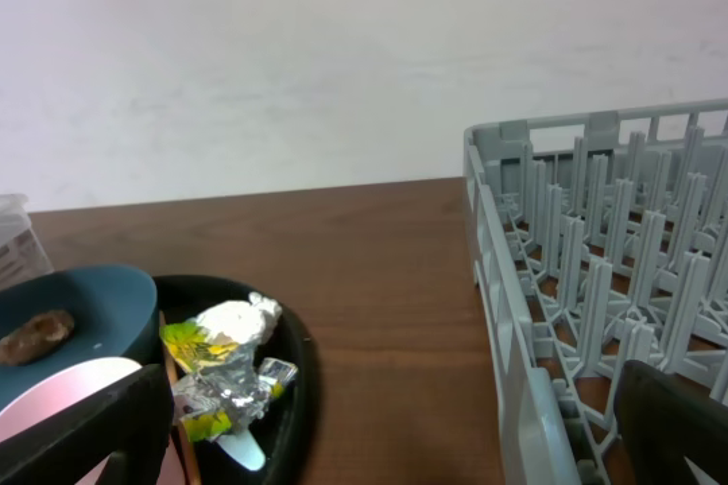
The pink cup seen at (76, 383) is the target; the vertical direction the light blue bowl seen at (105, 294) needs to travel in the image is down.
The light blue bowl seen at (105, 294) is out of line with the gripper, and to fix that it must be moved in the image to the right.
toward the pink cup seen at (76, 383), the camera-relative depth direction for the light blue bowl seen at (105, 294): closer
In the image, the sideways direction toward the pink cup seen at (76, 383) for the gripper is left.
